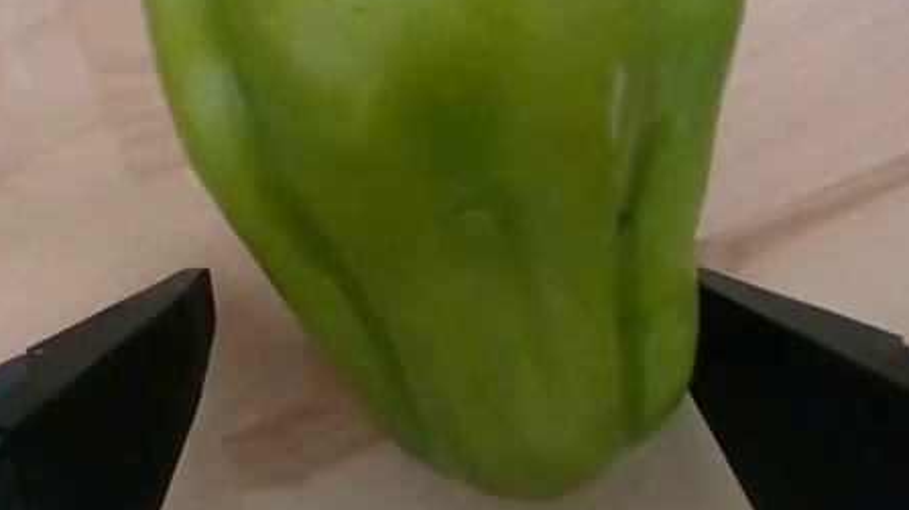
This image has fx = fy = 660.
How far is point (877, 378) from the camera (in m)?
0.065
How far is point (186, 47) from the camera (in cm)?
7.1
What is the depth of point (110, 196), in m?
0.117
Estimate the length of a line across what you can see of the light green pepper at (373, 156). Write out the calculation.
Real span ≈ 5.8 cm
Edge pixels: (190, 156), (710, 156)
Span in pixels = 710 − 190 = 520 px
